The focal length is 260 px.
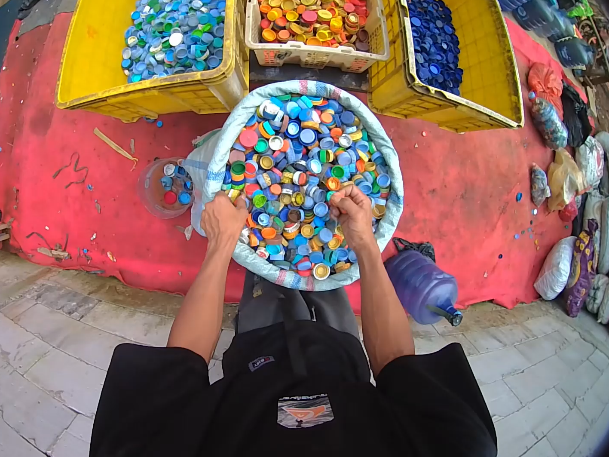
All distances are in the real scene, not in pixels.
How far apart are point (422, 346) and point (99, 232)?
1.73 metres

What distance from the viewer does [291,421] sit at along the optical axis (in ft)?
0.80

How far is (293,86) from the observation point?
50.6cm

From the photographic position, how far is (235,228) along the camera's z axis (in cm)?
46.3

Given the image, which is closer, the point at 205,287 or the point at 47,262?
the point at 205,287

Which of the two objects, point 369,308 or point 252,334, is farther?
point 252,334

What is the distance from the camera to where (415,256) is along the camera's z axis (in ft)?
4.10

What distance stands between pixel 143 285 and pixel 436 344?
4.834 ft

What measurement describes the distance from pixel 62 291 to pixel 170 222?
2.352 ft

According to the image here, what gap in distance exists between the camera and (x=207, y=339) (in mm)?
367

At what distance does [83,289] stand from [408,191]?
5.847 feet

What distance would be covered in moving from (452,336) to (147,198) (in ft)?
5.19

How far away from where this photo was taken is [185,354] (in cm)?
33.0

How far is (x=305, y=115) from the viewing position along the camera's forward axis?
0.53m

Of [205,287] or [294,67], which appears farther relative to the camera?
[294,67]

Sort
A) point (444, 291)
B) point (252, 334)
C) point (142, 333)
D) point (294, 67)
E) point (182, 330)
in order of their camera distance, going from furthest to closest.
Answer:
point (444, 291), point (142, 333), point (294, 67), point (252, 334), point (182, 330)

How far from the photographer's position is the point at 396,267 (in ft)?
4.00

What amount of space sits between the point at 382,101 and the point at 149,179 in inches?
38.55

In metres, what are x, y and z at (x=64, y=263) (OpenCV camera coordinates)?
(-1.452, 0.236, 1.110)

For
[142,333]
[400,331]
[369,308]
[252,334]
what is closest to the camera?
[400,331]

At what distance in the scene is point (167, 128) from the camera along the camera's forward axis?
108.1 cm

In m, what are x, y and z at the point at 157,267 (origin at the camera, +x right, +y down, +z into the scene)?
(-0.764, 0.213, 1.227)

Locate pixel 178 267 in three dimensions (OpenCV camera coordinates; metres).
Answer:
(-0.647, 0.207, 1.244)
